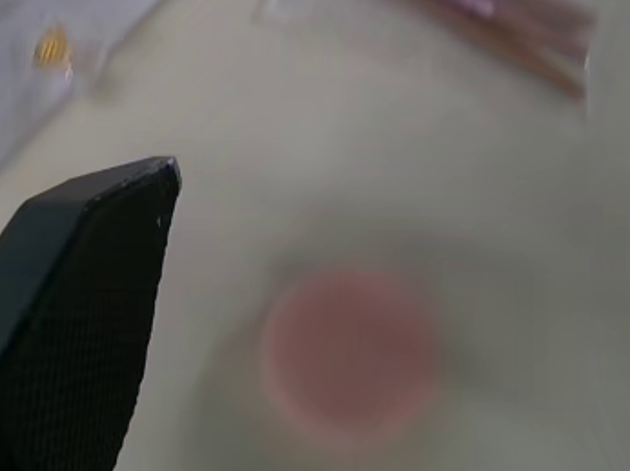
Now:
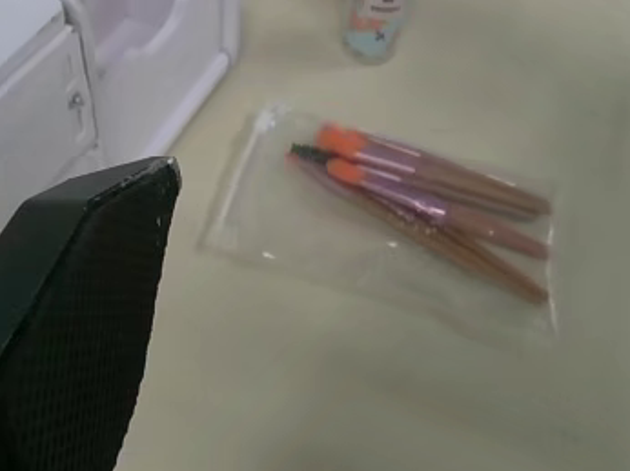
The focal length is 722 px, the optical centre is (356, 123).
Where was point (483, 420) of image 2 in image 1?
[517, 185]
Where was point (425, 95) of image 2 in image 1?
out of view
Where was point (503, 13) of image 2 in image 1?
out of view
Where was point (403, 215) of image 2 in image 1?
[452, 10]
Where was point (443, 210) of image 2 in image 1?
[490, 10]
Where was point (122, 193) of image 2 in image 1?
on the gripper
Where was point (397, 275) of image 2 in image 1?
[443, 59]
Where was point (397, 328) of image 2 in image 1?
[441, 102]
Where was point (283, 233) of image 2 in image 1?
[335, 13]
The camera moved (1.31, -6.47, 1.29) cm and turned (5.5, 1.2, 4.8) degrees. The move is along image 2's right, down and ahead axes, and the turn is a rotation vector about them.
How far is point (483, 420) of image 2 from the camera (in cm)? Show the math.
Match in image 1: (517, 185)
Lens distortion: small
With the camera's turn undone = (517, 185) rotated by (-5.5, -1.2, -4.8) degrees = (511, 242)
Parallax in y = 242 - 420 = -178 px
Pixels from centre = 242 - 123 = 119 px
Depth = (focal length × move down - pixels from centre × move ahead) / parallax = (722 × (-6.47) - 119 × 1.29) / (-178) = (-4671.34 - 153.51) / (-178) = -4824.85 / (-178) = 27.1 cm
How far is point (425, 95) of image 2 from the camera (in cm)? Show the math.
Match in image 1: out of view, so can't triangulate
Estimated depth ≈ 38.7 cm
